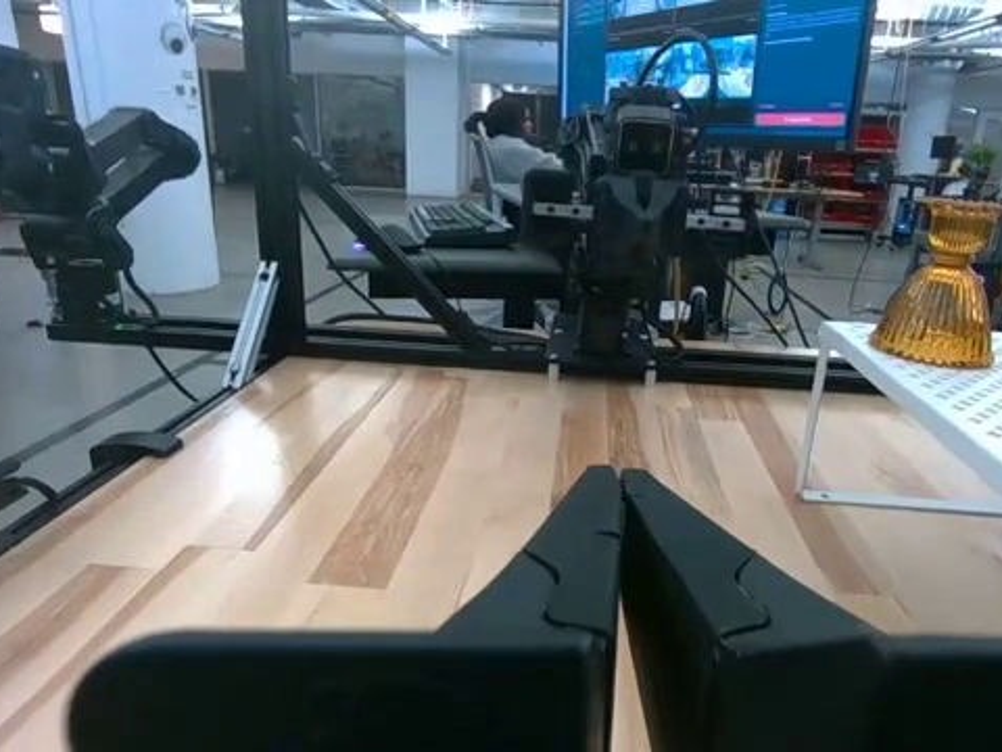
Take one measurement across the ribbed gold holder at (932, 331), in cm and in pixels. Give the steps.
Actual span: about 9.6 cm
Edges: (930, 363), (942, 198)
Apparent span = sqrt((942 - 930)^2 + (363 - 198)^2) = 165 px
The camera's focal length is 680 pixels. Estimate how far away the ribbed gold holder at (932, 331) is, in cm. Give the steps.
Distance from the camera = focal length * actual span / apparent span = 680 * 9.6 / 165 = 39.6 cm
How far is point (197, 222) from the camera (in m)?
3.59
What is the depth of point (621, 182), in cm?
52.5
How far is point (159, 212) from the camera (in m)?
3.52
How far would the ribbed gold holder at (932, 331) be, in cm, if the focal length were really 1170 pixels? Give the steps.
Distance from the camera = focal length * actual span / apparent span = 1170 * 9.6 / 165 = 68.1 cm
